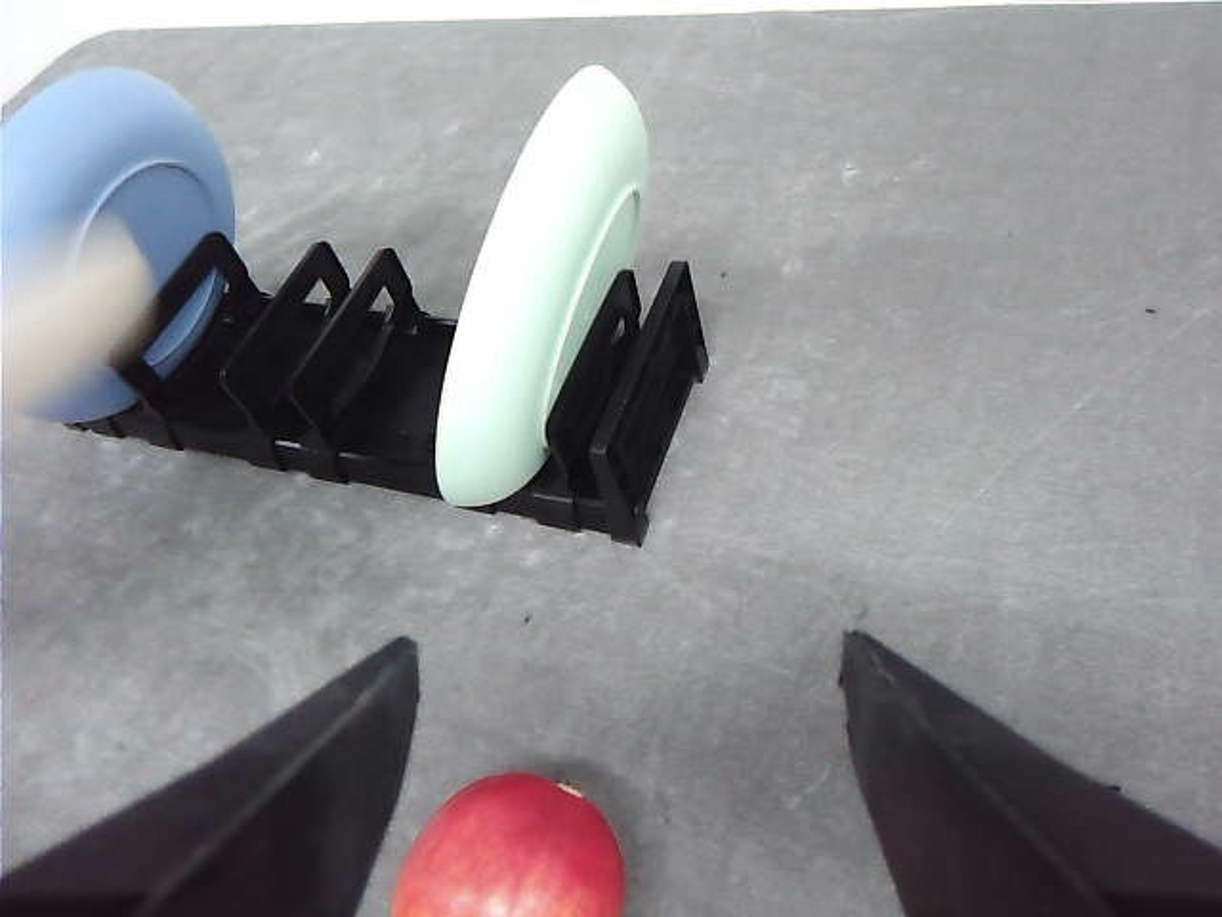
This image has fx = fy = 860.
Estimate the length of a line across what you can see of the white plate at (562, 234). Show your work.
Physical span ≈ 17.8 cm
Edges: (448, 499), (627, 91)
Span in pixels = √((627 − 448)² + (499 − 91)²) = 446 px
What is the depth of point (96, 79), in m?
0.42
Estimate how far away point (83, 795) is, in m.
0.41
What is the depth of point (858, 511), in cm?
41.1
